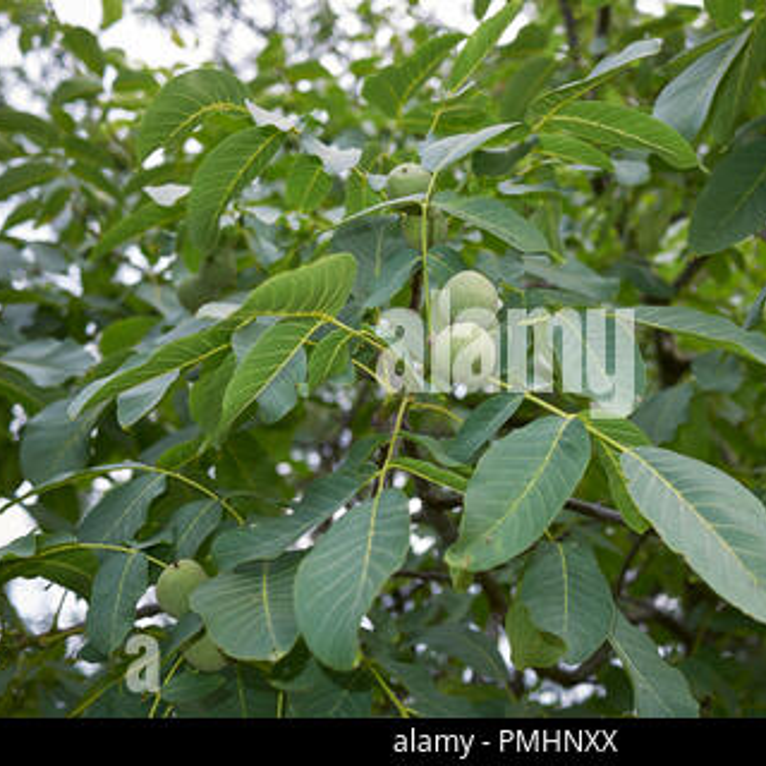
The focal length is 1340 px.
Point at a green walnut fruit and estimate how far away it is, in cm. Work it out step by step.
Location: (465, 300)
Edge pixels: (432, 307), (496, 295)
Apparent span = √((496 − 432)² + (307 − 295)²) = 65 px
Actual span ≈ 4.3 cm
Depth = focal length × actual span / apparent span = 1340 × 4.3 / 65 = 88.6 cm
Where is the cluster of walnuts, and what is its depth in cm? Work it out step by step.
Location: (456, 295)
Edge pixels: (403, 163), (484, 379)
Apparent span = √((484 − 403)² + (379 − 163)²) = 231 px
Actual span ≈ 15.0 cm
Depth = focal length × actual span / apparent span = 1340 × 15.0 / 231 = 87.0 cm
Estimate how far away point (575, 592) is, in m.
0.841
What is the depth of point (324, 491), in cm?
85.7
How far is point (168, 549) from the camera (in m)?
0.958
